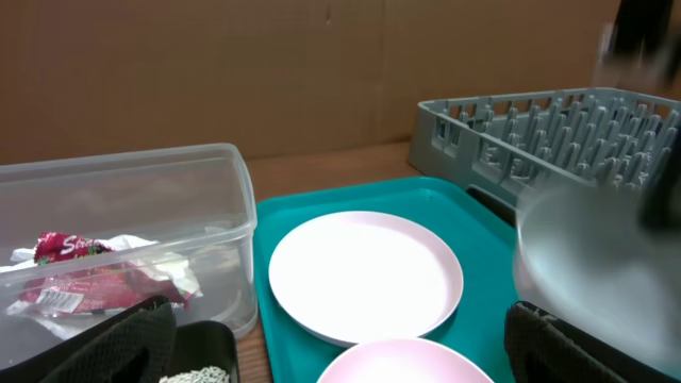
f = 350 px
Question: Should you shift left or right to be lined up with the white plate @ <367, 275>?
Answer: Right.

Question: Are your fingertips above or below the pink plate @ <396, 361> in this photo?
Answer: Above.

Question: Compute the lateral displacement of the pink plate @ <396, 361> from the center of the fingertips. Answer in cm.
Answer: Right 3.8 cm.

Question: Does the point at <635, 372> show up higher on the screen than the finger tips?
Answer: No.

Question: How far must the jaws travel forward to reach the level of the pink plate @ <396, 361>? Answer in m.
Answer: 0.089 m.

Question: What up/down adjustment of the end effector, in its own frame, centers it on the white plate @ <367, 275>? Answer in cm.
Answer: Down 15.9 cm.

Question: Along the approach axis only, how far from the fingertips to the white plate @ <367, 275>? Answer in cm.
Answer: 21.0 cm.

